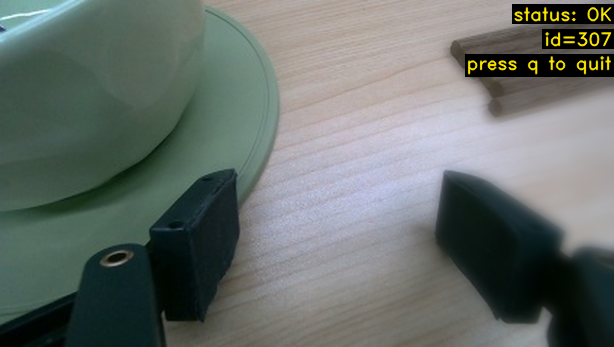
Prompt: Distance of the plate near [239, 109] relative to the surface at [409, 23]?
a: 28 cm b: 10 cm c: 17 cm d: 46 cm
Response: b: 10 cm

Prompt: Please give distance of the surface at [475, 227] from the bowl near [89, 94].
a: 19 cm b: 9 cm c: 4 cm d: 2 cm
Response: b: 9 cm

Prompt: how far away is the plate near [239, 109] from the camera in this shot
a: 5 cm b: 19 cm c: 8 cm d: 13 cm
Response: d: 13 cm

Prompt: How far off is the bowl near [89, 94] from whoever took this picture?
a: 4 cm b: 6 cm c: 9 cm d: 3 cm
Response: b: 6 cm

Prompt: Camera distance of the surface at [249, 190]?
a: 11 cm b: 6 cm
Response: a: 11 cm

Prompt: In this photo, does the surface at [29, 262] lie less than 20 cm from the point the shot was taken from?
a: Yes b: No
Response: a: Yes

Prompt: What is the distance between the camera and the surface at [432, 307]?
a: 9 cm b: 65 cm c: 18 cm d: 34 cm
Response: a: 9 cm

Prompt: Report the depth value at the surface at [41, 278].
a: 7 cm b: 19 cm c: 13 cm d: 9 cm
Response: d: 9 cm

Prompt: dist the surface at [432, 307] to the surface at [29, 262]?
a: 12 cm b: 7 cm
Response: a: 12 cm

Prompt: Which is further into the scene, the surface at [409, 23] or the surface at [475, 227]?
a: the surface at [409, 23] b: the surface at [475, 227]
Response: a: the surface at [409, 23]

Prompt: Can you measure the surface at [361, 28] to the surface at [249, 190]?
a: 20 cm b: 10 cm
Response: b: 10 cm

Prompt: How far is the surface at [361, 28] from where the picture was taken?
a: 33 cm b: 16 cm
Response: b: 16 cm

